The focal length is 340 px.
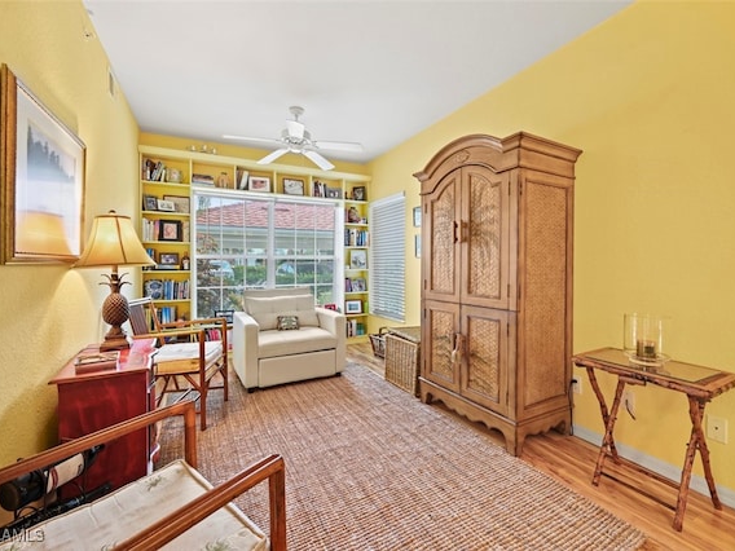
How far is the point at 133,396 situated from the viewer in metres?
1.60

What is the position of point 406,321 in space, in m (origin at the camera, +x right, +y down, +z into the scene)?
(0.50, 0.58, 4.28)

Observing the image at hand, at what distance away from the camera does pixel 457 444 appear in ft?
7.28

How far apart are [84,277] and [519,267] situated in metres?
2.67

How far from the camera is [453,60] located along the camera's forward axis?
2.58 m

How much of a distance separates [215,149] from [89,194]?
231 centimetres

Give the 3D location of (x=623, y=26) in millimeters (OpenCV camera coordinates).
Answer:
(1571, -1531, 2070)

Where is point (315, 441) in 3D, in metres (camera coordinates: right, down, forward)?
(-0.35, 1.11, 2.25)

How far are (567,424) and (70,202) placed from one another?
3.33 meters

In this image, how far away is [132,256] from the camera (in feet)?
6.21

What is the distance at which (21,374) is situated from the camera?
53.1 inches

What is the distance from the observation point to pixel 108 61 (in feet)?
8.34

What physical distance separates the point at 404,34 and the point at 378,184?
2611 millimetres

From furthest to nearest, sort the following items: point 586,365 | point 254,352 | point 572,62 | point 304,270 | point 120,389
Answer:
1. point 304,270
2. point 254,352
3. point 572,62
4. point 586,365
5. point 120,389

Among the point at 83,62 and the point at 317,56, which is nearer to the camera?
the point at 83,62

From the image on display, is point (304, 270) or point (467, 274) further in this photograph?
point (304, 270)

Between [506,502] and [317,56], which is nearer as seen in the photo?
[506,502]

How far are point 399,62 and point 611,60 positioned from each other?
141 centimetres

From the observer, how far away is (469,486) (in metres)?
1.79

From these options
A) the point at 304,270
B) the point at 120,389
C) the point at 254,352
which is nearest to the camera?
the point at 120,389

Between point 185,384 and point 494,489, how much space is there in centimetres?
284

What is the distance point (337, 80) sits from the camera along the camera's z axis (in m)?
2.84

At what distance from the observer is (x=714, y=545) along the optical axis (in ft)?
4.69
